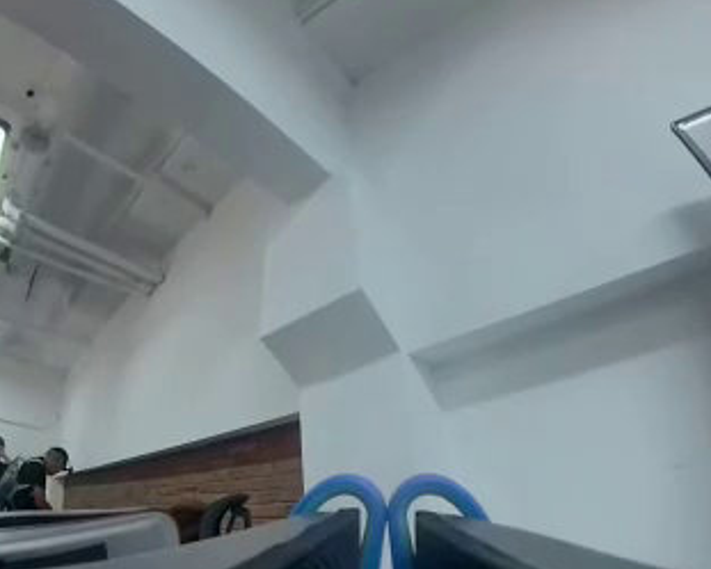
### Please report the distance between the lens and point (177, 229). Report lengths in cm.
275.8 cm.

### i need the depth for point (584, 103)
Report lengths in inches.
36.6 in.

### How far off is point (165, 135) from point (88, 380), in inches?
122.4 in.

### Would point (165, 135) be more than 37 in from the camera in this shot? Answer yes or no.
Yes.

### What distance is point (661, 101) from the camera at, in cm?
76.3 cm.

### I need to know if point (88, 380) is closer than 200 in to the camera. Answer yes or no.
Yes.

